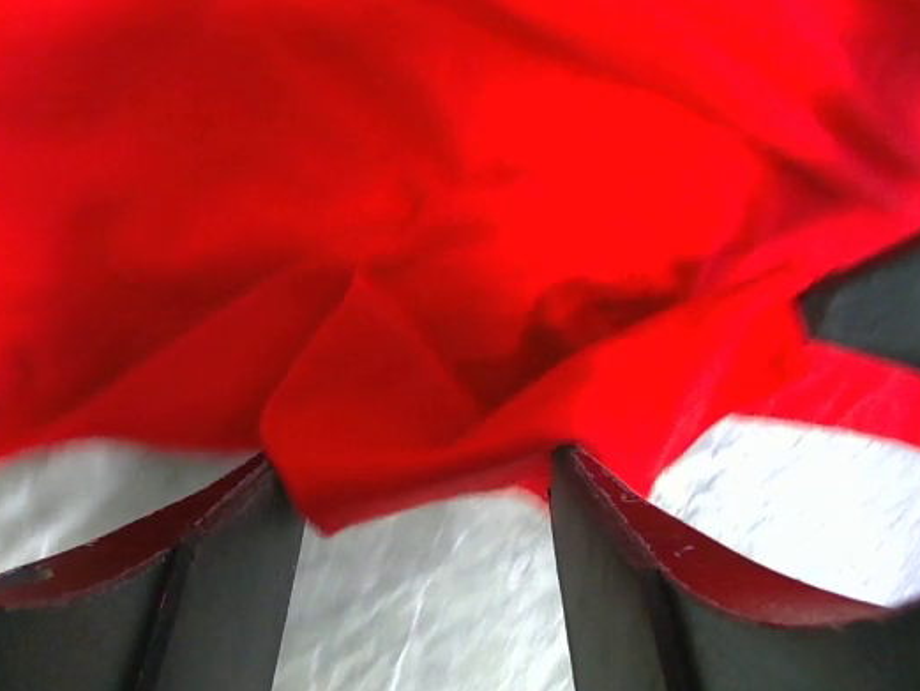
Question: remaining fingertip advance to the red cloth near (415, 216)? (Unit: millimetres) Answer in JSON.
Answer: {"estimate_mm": 46}

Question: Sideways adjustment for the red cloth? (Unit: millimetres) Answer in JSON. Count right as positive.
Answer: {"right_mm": -4}

